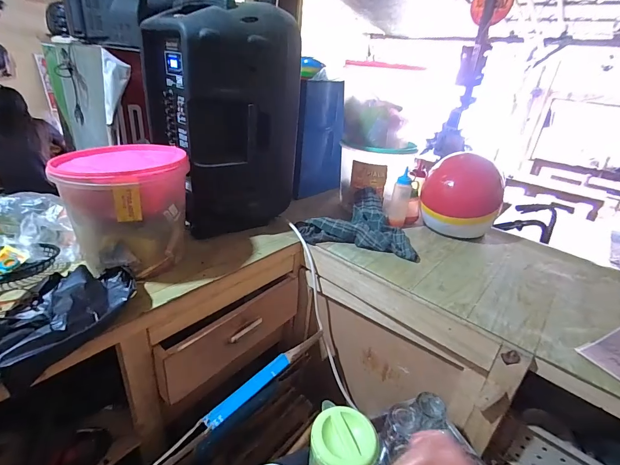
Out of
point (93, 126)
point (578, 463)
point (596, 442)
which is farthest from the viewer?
point (93, 126)

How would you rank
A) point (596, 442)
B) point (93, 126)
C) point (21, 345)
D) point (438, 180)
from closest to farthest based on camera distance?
point (21, 345) < point (596, 442) < point (438, 180) < point (93, 126)

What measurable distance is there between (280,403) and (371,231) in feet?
1.83

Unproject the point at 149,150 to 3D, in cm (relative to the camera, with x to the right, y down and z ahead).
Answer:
(-40.5, -20.6, 81.1)

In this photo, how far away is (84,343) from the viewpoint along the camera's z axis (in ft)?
1.76

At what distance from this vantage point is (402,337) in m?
0.83

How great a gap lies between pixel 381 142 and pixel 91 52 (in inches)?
38.94

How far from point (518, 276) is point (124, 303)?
92.8 centimetres

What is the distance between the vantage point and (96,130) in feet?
4.22

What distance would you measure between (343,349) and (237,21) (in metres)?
0.89

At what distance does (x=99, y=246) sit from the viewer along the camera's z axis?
2.175ft

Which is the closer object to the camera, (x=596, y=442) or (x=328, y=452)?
(x=328, y=452)

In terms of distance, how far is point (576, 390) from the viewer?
591 mm

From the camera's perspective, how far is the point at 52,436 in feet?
2.15

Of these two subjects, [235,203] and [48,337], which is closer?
[48,337]

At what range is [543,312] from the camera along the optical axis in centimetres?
72.5

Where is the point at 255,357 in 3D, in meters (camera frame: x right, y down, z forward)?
(-0.173, 0.398, 1.045)

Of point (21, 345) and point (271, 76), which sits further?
point (271, 76)

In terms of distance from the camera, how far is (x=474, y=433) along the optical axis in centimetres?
73.2

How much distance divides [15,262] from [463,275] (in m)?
1.04

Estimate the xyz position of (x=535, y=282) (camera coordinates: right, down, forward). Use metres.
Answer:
(0.583, 0.128, 0.852)

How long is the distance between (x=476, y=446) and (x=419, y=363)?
19.4cm

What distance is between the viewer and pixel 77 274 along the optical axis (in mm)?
601
